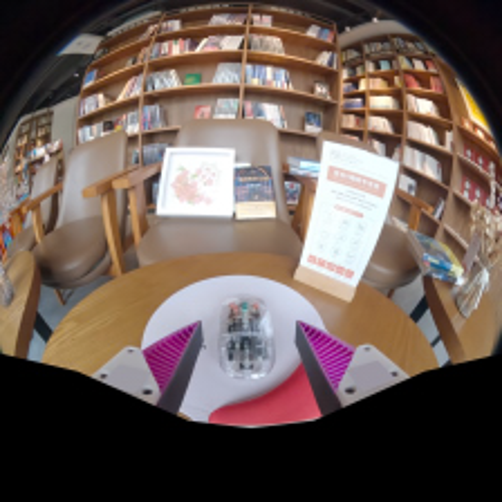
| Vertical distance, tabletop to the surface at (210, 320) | 0.0 cm |
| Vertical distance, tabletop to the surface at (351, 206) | 14.1 cm |
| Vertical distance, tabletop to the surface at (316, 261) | 3.8 cm |
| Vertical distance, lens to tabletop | 21.0 cm |
